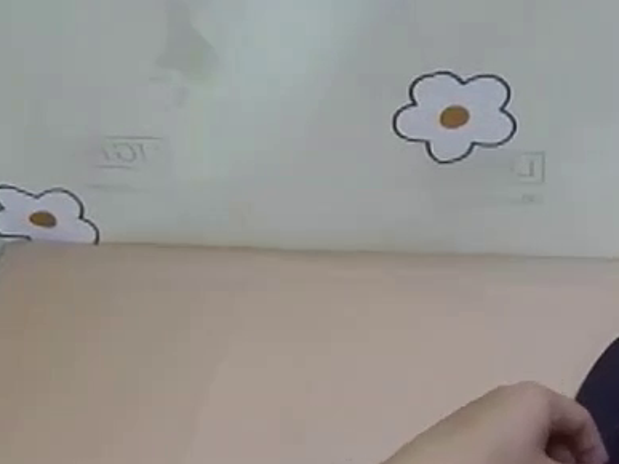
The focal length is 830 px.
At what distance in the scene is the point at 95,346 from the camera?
70.5 cm

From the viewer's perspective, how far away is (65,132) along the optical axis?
723 mm

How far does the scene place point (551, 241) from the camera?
0.70 metres

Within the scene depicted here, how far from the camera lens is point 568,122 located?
0.60 meters
